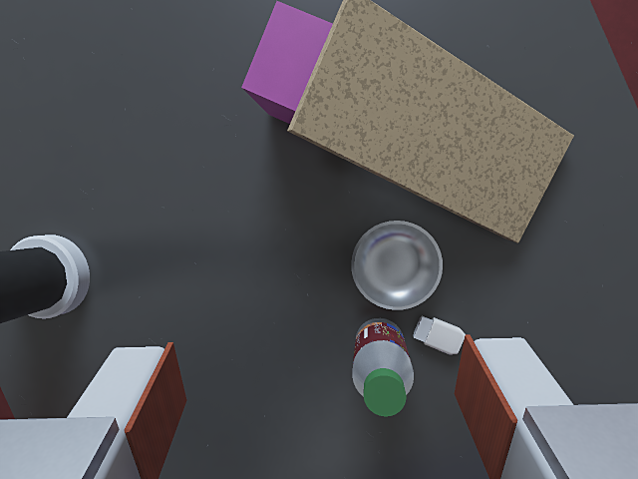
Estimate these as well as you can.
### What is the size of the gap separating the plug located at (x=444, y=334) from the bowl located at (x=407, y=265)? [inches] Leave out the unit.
0.7

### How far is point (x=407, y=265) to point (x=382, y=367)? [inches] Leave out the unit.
4.7

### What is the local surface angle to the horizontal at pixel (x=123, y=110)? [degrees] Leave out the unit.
0

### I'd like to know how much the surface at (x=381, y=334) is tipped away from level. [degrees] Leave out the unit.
90

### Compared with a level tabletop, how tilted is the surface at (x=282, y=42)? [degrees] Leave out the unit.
0

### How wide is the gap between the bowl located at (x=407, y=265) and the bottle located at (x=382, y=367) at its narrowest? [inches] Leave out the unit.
0.6

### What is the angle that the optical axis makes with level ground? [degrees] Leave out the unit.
82

